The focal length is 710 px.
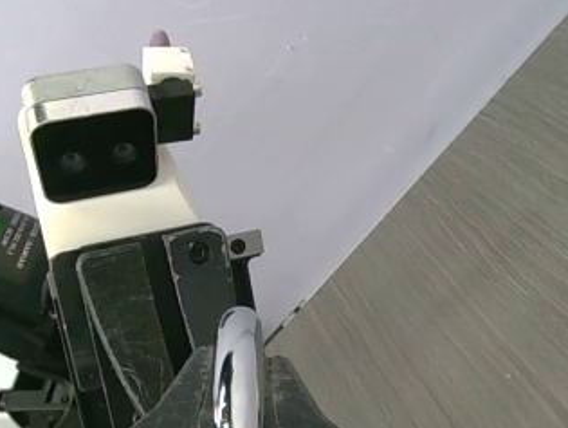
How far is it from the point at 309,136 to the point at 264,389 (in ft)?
2.188

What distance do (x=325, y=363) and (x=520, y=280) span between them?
214 millimetres

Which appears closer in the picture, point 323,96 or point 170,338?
point 170,338

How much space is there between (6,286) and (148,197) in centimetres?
8.6

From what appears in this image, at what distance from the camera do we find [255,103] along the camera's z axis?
736mm

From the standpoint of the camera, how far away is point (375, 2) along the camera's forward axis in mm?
723

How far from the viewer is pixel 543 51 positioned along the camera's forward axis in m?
0.700

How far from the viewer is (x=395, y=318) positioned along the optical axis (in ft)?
2.103

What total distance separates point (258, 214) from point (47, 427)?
17.72 inches

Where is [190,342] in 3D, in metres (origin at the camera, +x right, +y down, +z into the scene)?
(-0.031, 0.043, 0.232)

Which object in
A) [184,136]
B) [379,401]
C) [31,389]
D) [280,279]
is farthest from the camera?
[280,279]

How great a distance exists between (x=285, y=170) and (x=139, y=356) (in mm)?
558

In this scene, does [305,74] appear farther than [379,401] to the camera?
Yes

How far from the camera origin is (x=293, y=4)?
0.705 metres

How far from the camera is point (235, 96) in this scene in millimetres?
728

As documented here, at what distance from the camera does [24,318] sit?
11.97 inches

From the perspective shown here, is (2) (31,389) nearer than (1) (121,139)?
No

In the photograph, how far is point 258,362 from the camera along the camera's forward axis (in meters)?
0.109

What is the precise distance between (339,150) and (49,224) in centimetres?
55.0

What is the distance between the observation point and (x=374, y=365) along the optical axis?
2.064 feet

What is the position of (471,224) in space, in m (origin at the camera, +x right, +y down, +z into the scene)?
(0.166, 0.011, 0.637)

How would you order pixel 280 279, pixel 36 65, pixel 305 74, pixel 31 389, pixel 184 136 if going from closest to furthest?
1. pixel 184 136
2. pixel 31 389
3. pixel 36 65
4. pixel 305 74
5. pixel 280 279

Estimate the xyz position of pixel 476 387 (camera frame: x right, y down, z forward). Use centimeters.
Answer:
(14.5, 13.1, 52.7)
